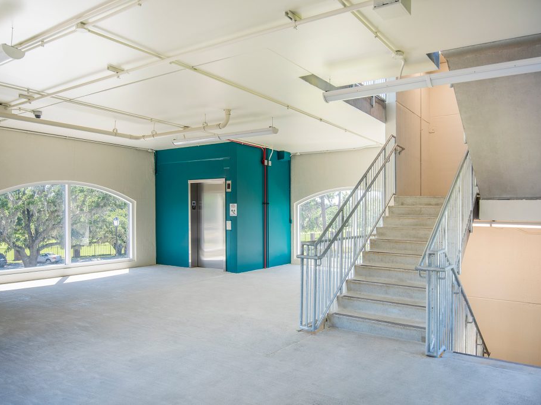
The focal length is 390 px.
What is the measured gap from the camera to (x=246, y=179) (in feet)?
31.3

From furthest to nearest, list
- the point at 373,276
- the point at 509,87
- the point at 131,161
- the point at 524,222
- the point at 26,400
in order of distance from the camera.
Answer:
1. the point at 131,161
2. the point at 524,222
3. the point at 373,276
4. the point at 509,87
5. the point at 26,400

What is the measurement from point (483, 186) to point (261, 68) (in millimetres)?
3563

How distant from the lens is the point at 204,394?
3094 mm

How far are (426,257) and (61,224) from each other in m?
7.88

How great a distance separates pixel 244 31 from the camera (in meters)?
3.69

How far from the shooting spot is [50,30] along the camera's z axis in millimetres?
3615

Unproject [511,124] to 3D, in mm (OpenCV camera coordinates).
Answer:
(2765, -901, 4362)

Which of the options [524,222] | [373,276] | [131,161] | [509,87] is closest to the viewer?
[509,87]

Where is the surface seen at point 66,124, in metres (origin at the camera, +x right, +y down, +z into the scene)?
(-3.37, -1.29, 6.51)

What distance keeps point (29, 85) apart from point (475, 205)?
21.5 feet

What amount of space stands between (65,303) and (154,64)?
415cm

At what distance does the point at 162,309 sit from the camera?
19.1ft

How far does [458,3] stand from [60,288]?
7.72 metres

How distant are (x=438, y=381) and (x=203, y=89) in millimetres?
4401

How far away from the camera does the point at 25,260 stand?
820 centimetres

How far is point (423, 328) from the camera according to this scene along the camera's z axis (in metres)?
4.17

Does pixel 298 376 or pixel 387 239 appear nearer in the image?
pixel 298 376

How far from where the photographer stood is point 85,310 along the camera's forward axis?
580cm

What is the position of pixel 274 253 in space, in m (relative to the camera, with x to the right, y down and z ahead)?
(0.11, 1.36, 10.38)

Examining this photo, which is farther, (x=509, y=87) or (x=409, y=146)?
(x=409, y=146)

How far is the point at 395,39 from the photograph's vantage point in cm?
388
